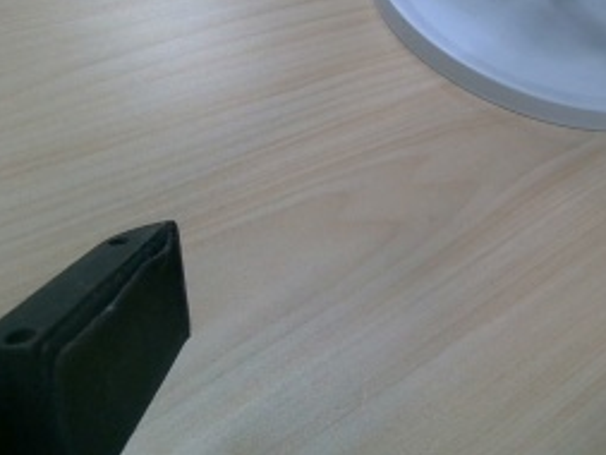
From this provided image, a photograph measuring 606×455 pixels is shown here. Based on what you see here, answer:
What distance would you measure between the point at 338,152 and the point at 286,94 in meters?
0.037

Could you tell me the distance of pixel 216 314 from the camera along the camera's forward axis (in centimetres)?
17.0

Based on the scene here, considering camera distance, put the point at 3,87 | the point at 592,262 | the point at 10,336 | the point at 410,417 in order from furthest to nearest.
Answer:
the point at 3,87 → the point at 592,262 → the point at 410,417 → the point at 10,336

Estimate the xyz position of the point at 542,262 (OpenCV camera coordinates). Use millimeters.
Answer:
(90, 13, 186)

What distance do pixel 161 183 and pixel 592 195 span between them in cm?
17.3

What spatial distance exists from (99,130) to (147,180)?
31mm

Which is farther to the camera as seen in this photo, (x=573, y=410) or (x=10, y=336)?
(x=573, y=410)

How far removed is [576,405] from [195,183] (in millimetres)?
151

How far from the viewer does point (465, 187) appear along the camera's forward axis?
0.665 feet

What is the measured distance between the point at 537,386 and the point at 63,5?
251mm

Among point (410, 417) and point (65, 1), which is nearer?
point (410, 417)

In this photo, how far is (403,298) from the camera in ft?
0.576

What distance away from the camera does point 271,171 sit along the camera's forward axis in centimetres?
20.1

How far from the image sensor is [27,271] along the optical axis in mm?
174

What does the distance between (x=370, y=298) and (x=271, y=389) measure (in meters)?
0.043

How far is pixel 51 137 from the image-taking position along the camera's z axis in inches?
8.01

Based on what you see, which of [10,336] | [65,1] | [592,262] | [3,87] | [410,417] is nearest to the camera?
[10,336]

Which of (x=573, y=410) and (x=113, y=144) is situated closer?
(x=573, y=410)

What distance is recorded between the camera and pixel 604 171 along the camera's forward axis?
8.36 inches

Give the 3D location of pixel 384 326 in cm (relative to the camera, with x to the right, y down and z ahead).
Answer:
(2.7, 3.3, 17.0)

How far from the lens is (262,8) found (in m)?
0.254

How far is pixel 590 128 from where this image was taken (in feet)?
0.733

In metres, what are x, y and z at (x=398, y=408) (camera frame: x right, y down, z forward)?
(0.029, 0.055, 0.156)
